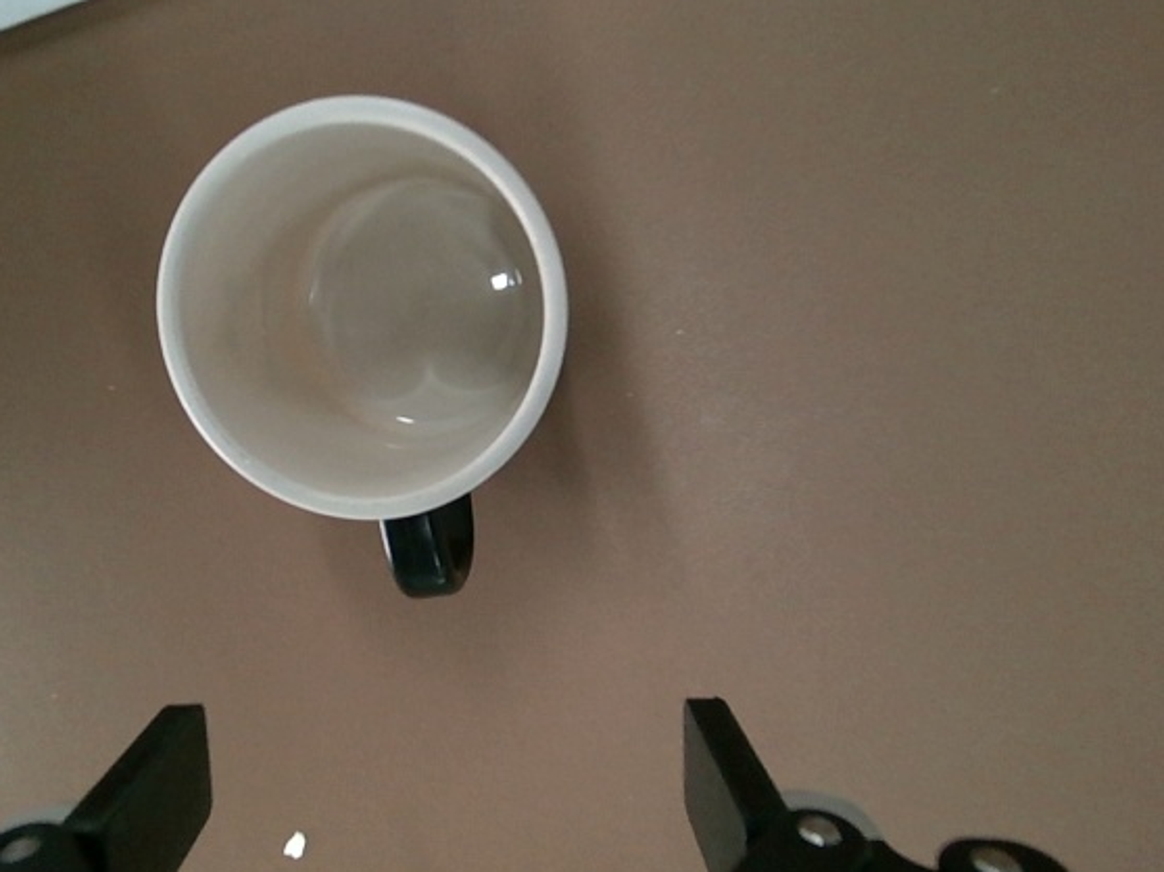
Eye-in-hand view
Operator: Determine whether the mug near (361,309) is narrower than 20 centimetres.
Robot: yes
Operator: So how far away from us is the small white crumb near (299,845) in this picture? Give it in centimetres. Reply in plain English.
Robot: The estimated depth of the small white crumb near (299,845) from the camera is 29.9 centimetres.
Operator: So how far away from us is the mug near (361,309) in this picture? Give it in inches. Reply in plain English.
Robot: Relative to the camera, the mug near (361,309) sits at a depth of 10.6 inches.
